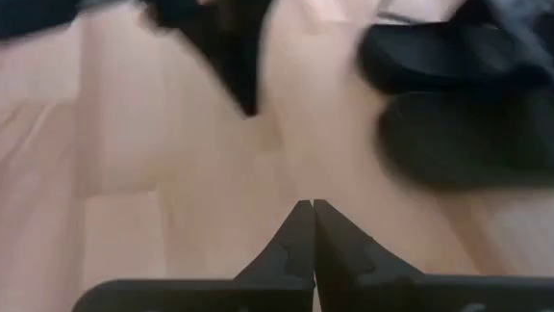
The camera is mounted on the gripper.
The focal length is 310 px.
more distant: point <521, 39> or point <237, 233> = point <521, 39>
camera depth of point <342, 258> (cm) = 6.7
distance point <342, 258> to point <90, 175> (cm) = 18.3
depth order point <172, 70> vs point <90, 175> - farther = point <172, 70>
